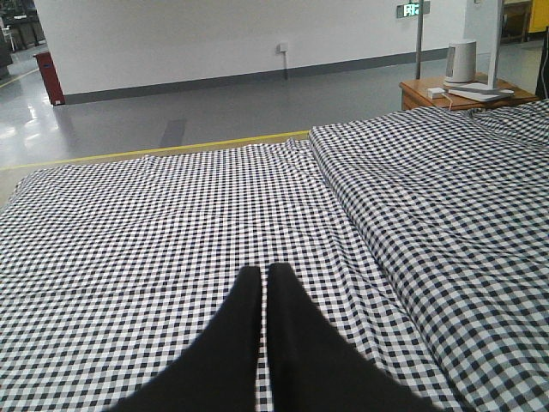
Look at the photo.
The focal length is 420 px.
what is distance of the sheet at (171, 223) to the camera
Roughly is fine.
107 cm
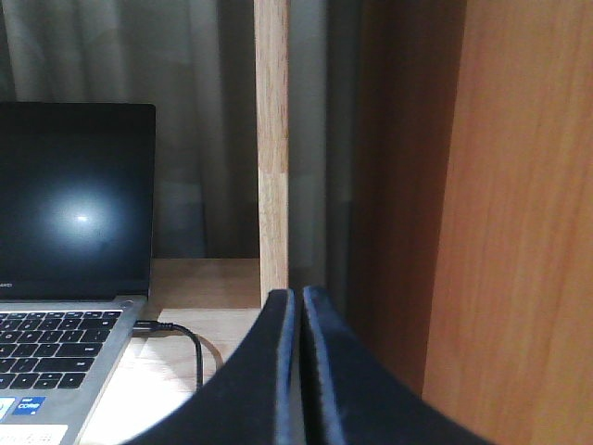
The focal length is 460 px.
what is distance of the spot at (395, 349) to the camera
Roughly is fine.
54 cm
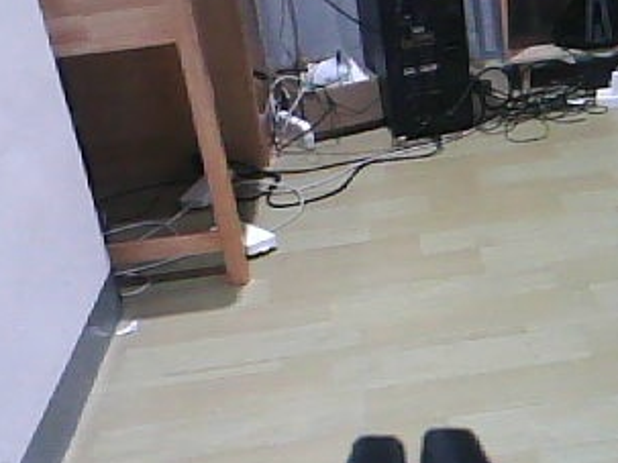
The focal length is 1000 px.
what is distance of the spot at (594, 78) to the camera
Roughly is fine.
318 cm
